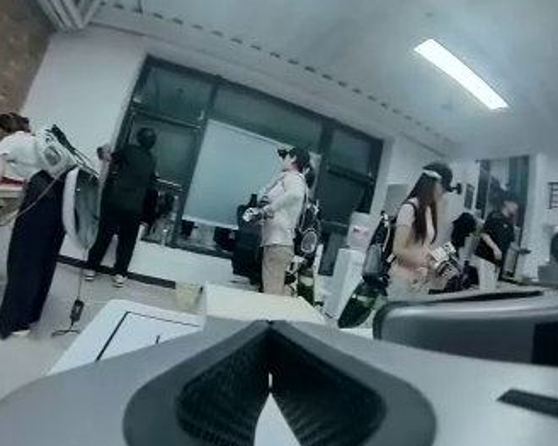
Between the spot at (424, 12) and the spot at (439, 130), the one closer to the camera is the spot at (424, 12).
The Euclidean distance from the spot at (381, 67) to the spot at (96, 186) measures 2.9 m.
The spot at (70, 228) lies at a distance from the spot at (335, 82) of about 3.2 m.
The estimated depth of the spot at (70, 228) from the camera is 1.1 m.
